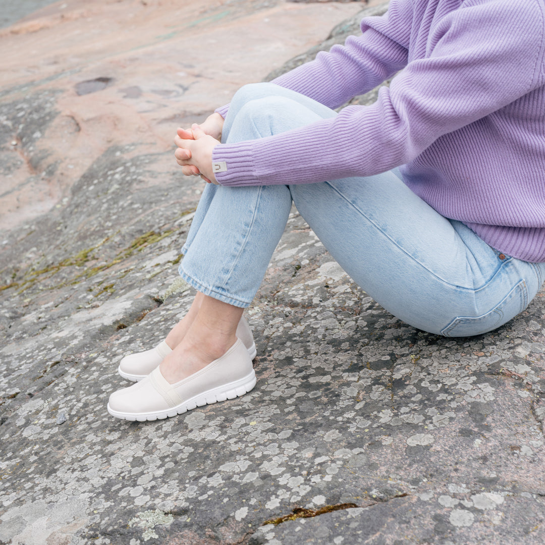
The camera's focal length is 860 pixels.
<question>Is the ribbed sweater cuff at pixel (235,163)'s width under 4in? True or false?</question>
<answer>true</answer>
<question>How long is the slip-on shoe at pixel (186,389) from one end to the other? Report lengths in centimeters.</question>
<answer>26.5cm</answer>
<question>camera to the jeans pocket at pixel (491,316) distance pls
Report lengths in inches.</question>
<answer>55.6in</answer>
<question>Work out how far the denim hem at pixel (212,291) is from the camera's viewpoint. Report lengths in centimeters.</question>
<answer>142.7cm</answer>
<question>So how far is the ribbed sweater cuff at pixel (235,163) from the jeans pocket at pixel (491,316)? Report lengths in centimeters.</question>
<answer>48.6cm</answer>
